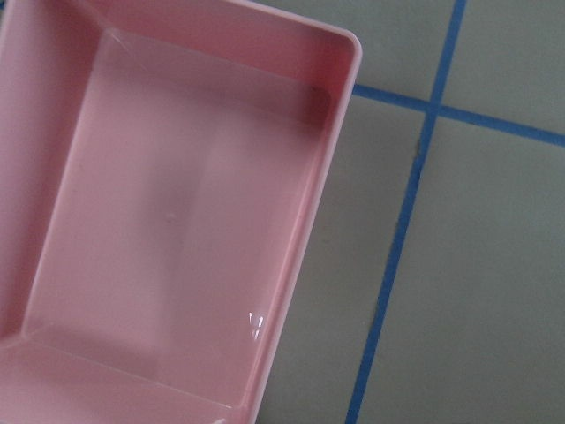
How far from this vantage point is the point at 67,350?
15.17 inches

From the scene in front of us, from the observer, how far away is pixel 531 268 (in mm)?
366

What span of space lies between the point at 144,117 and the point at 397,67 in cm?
23.7

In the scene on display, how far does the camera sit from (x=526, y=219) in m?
0.366

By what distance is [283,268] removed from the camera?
37.3 cm

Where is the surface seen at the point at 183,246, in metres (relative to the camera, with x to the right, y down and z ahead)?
(-0.093, 0.034, 0.380)

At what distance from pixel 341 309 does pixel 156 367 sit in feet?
0.593

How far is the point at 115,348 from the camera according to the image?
38.4 cm

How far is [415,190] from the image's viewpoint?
0.371m

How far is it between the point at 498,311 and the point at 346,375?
14.9 cm

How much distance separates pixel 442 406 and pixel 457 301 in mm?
97

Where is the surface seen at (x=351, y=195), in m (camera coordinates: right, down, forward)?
(0.062, -0.014, 0.374)

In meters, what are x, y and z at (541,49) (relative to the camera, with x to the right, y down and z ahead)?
(0.231, -0.145, 0.364)

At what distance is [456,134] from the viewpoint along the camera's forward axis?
0.369m

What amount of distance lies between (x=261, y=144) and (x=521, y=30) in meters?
0.254

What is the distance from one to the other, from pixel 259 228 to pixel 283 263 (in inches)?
1.56

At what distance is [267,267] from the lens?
376 mm

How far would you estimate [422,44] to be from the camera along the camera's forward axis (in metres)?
0.369
